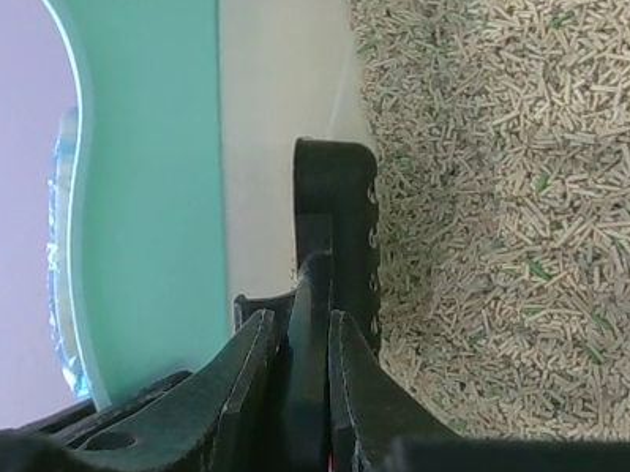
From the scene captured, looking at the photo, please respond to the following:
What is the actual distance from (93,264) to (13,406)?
574 mm

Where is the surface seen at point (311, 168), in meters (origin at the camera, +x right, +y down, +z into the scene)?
(-0.001, -0.022, 0.204)

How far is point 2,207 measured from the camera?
76.3 centimetres

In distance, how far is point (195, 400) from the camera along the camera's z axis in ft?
0.295

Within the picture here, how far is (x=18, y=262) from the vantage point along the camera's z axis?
2.490 ft

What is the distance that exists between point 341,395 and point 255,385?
0.016m

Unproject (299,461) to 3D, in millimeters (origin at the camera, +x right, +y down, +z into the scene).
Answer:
(-3, 38, 105)

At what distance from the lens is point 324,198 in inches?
7.99

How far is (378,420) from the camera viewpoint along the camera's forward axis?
0.082 meters

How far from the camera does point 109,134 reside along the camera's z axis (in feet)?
0.875

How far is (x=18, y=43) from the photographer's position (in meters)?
0.789

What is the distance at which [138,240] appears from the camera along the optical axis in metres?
0.276

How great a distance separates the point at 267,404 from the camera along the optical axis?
113 mm

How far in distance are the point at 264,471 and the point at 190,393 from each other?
23 millimetres

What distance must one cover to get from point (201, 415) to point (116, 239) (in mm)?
202

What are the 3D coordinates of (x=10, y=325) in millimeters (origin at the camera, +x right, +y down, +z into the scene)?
(-367, 109, 749)
